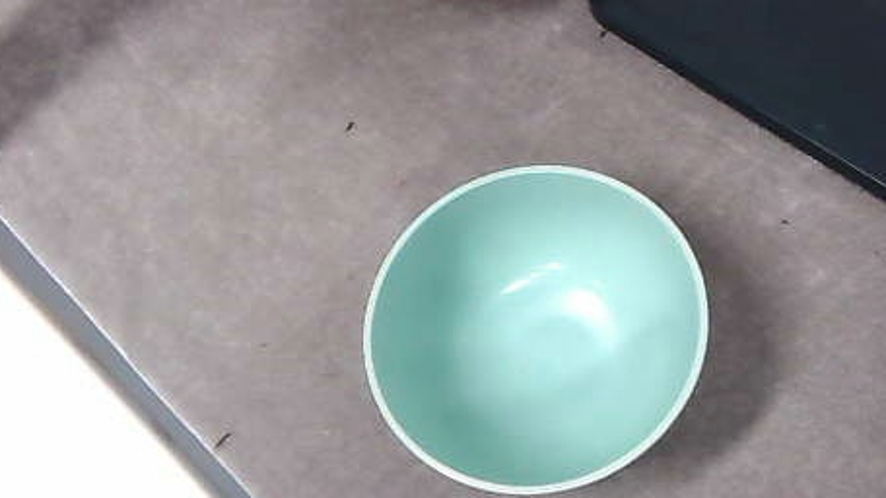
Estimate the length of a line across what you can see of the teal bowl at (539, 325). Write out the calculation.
True size ≈ 11.8 cm
Edge pixels: (364, 330), (708, 330)
Size in the image = 708 − 364 = 344 px
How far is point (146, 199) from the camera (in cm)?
43.7
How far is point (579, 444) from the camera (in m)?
0.32
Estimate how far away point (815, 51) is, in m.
0.36
